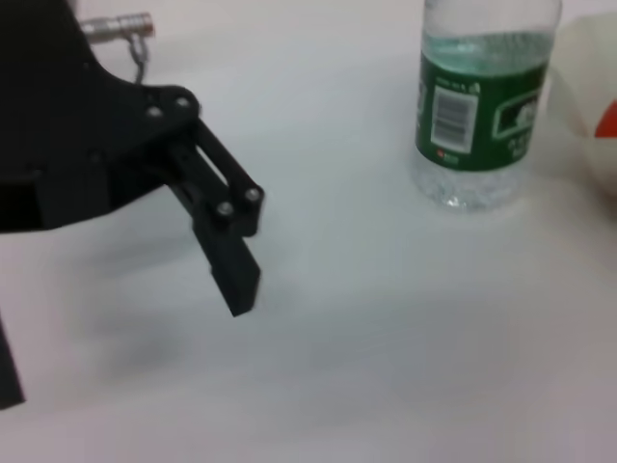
What's the distance from my viewpoint to the bottle, in metres?
~0.270 meters

Can you estimate how far pixel (128, 271) is from pixel (299, 149), in metres?
~0.132 meters

Which is closer to the camera if you compare pixel (328, 247) and pixel (429, 355)?
Pixel (429, 355)

